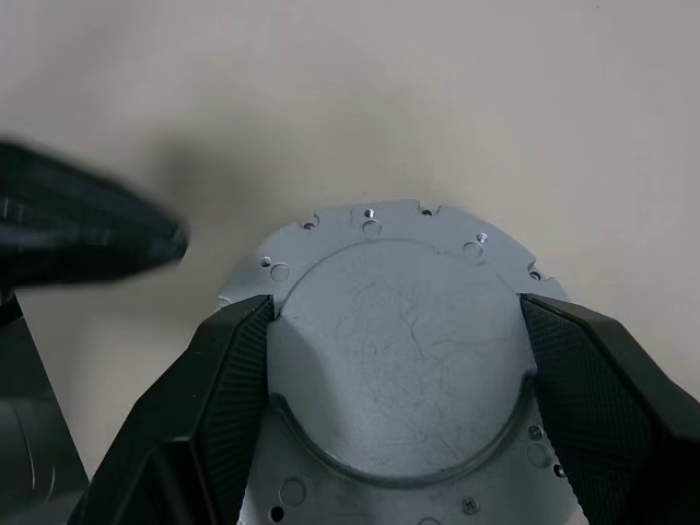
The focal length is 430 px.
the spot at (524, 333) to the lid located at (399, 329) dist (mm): 27
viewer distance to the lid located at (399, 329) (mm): 92
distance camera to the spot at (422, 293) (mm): 96
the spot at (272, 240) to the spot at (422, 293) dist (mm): 39
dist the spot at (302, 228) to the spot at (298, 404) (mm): 44
